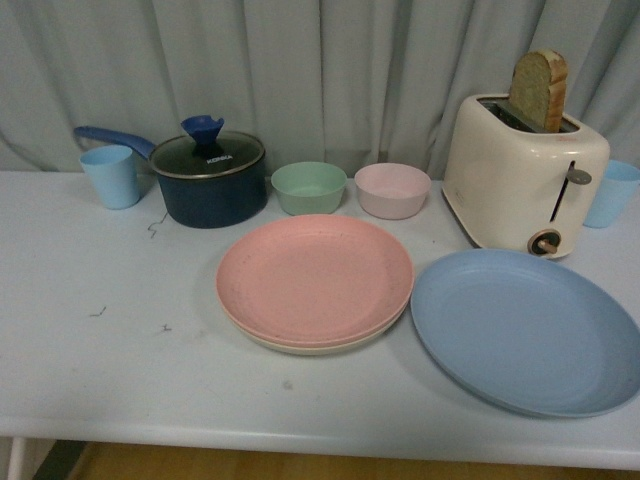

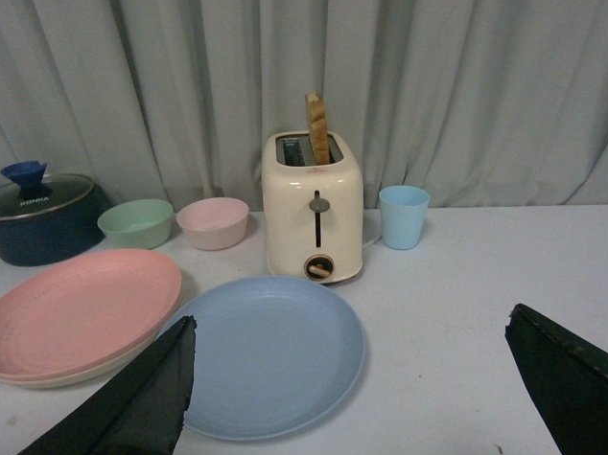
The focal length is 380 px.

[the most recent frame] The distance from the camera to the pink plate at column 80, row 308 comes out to 48.8 centimeters.
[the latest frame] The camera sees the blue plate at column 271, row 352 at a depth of 41.6 centimeters.
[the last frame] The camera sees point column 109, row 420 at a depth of 6.4 centimeters.
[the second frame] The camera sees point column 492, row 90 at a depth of 58.7 centimeters.
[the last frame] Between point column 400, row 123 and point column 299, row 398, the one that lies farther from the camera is point column 400, row 123.
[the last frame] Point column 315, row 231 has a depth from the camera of 46.7 centimeters.
